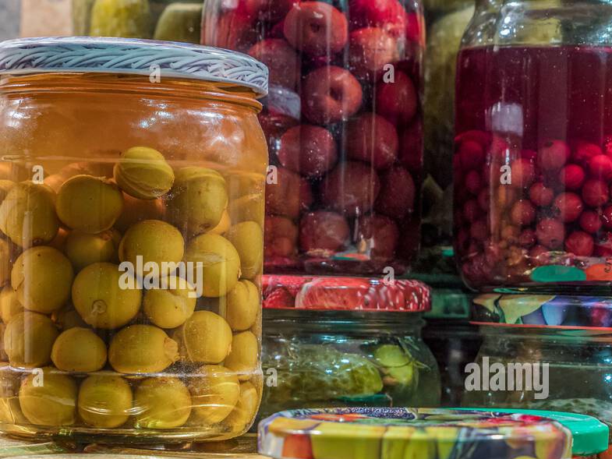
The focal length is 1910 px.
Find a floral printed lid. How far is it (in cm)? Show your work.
Pixel: (415, 438)
Endpoints: (260, 435), (571, 441)
Size in the image = √((571 − 260)² + (441 − 435)²) = 311 px
Physical size ≈ 8.4 cm
Depth = focal length × physical size / size in the image = 1910 × 8.4 / 311 = 51.6 cm
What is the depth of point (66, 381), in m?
0.586
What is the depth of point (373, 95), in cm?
68.6
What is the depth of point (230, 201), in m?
0.603
